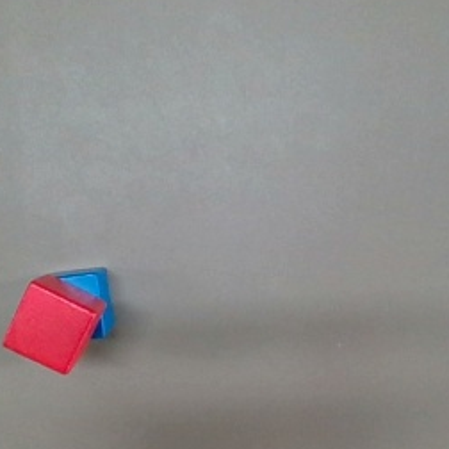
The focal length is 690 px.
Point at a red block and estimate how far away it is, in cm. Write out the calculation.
Pixel: (54, 323)
Edges: (18, 305), (88, 340)
Apparent size = √((88 - 18)² + (340 - 305)²) = 78 px
Real size ≈ 5.2 cm
Depth = focal length × real size / apparent size = 690 × 5.2 / 78 = 46.0 cm
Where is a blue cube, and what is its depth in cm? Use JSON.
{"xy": [89, 278], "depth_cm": 50.6}
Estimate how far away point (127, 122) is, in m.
0.530
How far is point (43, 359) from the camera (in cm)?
46.1
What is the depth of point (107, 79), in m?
0.525
